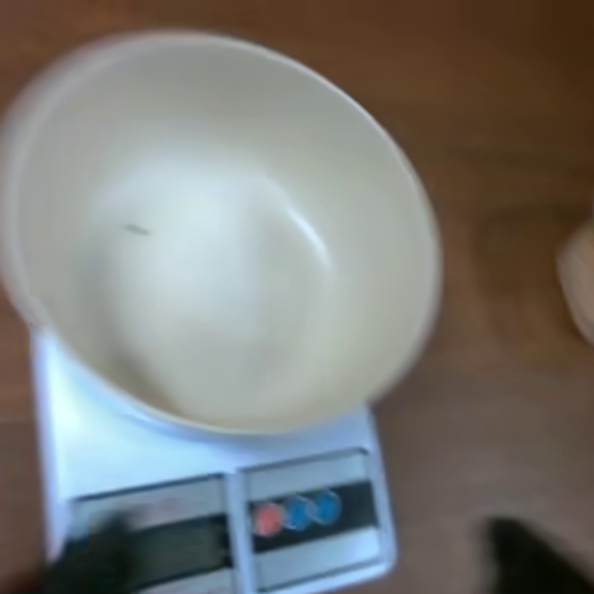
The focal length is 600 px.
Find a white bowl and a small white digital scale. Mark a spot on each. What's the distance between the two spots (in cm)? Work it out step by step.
White bowl: pixel (211, 230), depth ≈ 29.1 cm
Small white digital scale: pixel (261, 509), depth ≈ 27.5 cm
Offset across the image ≈ 13.3 cm
Depth offset = 29.1 - 27.5 = 1.6 cm
Distance = √(offset across the image² + depth offset²) = √(13.3² + 1.6²) = 13.4 cm
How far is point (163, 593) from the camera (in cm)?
25.1
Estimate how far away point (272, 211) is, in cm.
30.1
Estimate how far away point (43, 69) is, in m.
0.33
